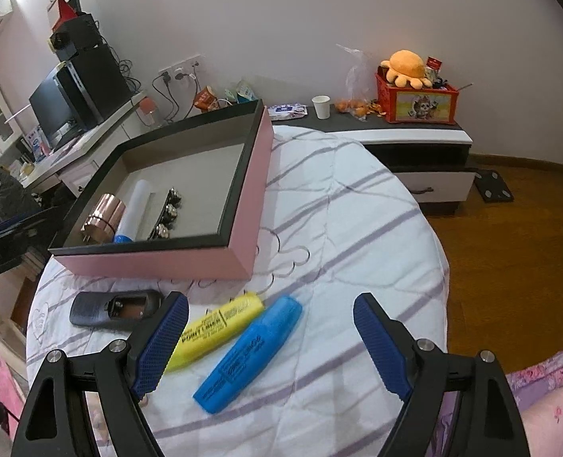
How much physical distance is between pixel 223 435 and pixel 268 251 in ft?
0.508

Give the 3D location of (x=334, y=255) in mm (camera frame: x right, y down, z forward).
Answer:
(43, 21, 195)

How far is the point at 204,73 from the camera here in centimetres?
95.8

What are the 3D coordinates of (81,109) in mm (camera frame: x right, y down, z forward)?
(-892, -545, 732)

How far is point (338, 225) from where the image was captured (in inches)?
8.36

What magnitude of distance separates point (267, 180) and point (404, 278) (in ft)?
0.584

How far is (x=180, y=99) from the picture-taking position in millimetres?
1050

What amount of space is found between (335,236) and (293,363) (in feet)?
0.357

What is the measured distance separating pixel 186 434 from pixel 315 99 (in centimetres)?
108.2

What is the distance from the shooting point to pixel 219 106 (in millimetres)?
1078

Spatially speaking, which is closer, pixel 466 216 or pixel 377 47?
pixel 377 47

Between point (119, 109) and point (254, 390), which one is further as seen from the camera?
point (119, 109)

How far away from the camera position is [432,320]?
0.143 meters

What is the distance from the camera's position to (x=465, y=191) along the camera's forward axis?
88.7 centimetres

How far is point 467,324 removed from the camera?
67.2 centimetres

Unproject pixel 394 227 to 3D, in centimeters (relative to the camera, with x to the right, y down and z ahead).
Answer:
(9.8, -0.1, 19.8)

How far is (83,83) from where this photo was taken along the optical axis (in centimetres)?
64.9

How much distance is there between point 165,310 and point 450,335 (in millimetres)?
947

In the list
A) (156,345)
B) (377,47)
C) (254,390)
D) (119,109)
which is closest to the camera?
(156,345)

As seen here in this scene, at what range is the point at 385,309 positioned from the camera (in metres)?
0.156

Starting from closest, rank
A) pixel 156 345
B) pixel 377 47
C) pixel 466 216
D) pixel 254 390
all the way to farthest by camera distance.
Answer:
pixel 156 345, pixel 254 390, pixel 377 47, pixel 466 216

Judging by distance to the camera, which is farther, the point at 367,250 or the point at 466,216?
the point at 466,216

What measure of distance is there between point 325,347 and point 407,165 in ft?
2.990
